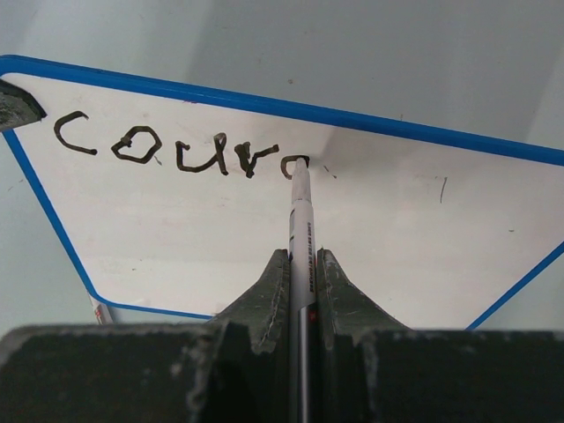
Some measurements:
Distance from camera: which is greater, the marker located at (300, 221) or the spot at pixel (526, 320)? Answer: The spot at pixel (526, 320) is further away.
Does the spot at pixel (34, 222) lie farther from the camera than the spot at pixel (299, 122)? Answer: Yes
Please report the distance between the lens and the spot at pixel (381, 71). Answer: About 34 cm.
